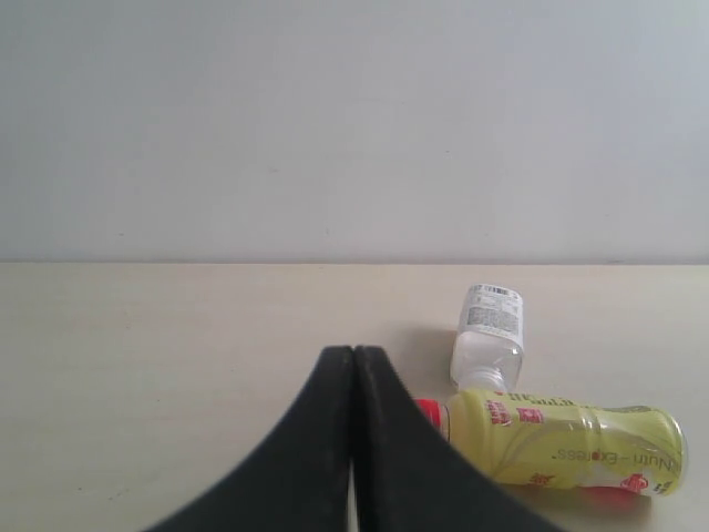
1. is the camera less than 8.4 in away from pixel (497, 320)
No.
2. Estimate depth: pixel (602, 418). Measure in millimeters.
It's about 397 mm away.
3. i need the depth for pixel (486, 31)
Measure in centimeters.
The camera is 67.5 cm from pixel (486, 31).
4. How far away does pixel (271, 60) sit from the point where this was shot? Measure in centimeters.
Looks like 62.4 cm.
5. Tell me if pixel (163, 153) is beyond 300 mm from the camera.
Yes.
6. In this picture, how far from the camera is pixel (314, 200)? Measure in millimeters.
Estimated at 714 mm.
